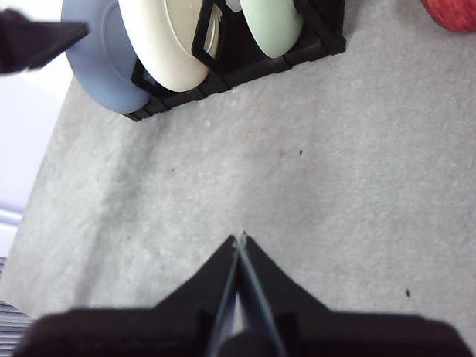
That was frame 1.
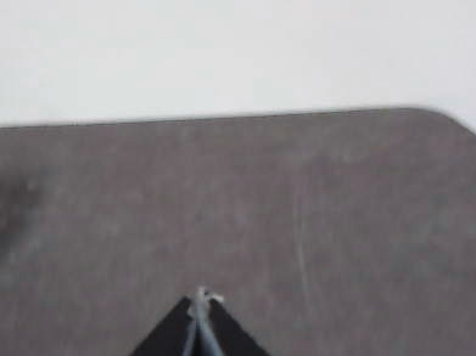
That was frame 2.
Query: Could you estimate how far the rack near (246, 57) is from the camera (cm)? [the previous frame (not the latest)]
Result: 45.3 cm.
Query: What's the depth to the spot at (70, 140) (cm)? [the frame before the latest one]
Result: 82.4 cm.
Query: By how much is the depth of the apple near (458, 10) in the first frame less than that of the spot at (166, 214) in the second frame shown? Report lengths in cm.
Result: 27.4 cm.
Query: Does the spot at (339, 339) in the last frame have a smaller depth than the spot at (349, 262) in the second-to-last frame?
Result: No.
